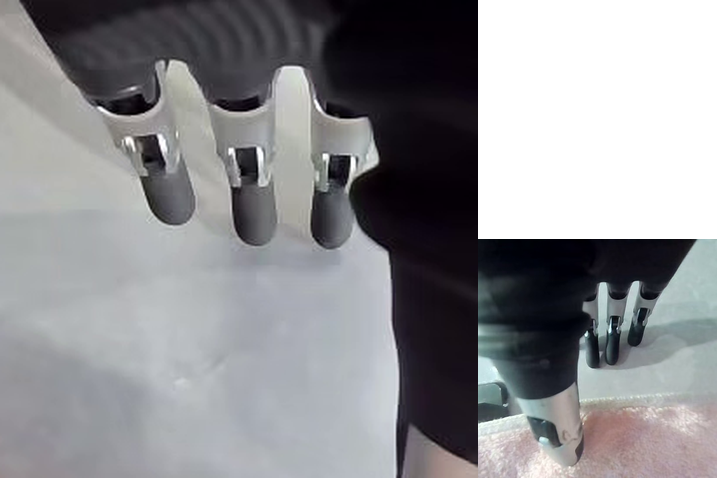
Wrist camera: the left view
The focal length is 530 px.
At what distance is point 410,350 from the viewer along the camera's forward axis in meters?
0.06

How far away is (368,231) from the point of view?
0.06m

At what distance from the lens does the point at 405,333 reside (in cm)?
6.2

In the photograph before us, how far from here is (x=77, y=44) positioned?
0.10 meters

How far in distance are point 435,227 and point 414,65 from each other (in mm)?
15

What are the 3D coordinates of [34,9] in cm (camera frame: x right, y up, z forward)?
(-3.0, 3.5, 9.5)

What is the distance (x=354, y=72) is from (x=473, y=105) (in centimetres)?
1.4

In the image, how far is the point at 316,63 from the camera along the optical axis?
0.215ft

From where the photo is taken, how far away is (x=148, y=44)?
0.09 metres

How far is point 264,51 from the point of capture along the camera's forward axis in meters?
0.08

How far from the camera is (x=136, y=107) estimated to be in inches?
5.15

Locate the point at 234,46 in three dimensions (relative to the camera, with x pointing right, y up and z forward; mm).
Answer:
(0, 28, 83)

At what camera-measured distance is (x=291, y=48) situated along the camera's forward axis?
0.08m

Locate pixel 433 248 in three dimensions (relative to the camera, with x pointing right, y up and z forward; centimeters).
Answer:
(2.0, -0.1, 5.2)

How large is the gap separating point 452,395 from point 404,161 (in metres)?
0.03
